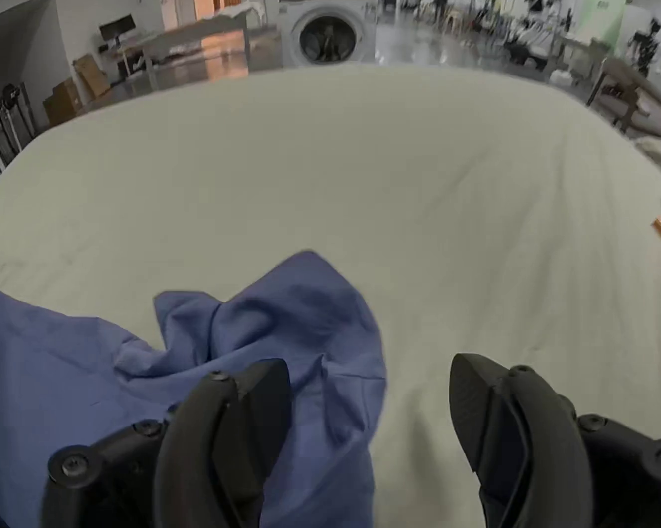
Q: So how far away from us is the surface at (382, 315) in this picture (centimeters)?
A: Maybe 19.3 cm.
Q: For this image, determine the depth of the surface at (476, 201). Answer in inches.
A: Around 10.0 in.
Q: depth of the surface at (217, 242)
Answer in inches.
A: It's 9.8 in away.
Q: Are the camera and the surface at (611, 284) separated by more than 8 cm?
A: Yes.
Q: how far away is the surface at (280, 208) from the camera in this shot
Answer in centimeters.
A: Somewhere near 26.9 cm.
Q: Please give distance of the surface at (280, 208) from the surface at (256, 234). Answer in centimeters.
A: Close to 3.8 cm.
